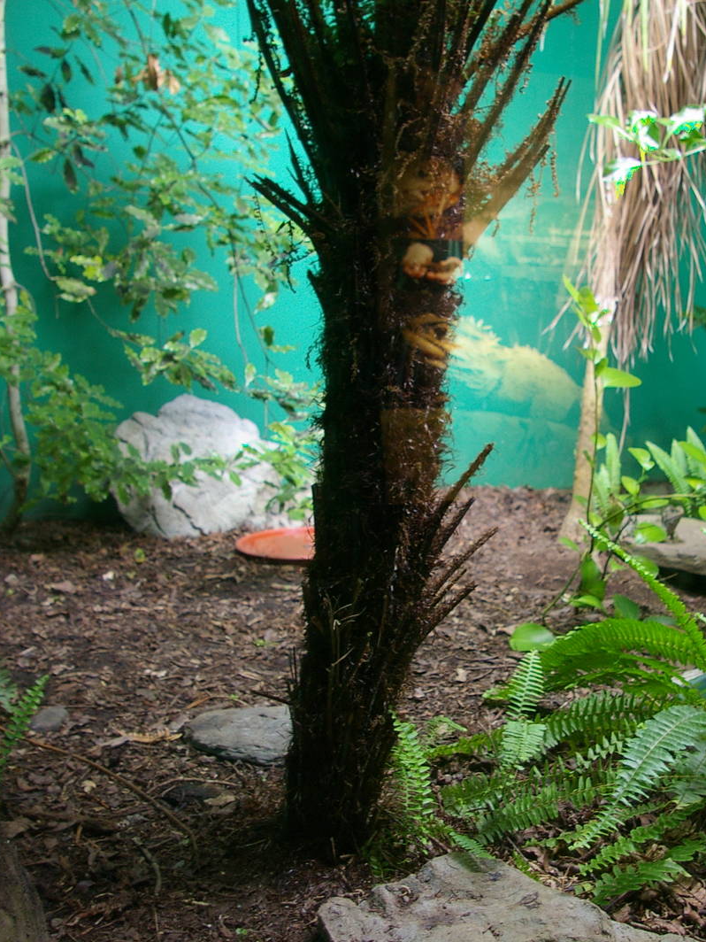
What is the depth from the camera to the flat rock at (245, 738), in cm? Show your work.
Edge pixels: (185, 734), (291, 734)
Physical size parallel to the image plane ≈ 18.8 cm
Size in pixels = 291 − 185 = 106 px
Focal length ≈ 1060 px
Distance = focal length × physical size / size in pixels = 1060 × 18.8 / 106 = 188.0 cm
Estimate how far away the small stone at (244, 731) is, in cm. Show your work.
Edge pixels: (186, 737), (291, 733)
Physical size parallel to the image plane ≈ 18.7 cm
Size in pixels = √((291 − 186)² + (737 − 733)²) = 105 px
Distance = focal length × physical size / size in pixels = 1060 × 18.7 / 105 = 188.8 cm
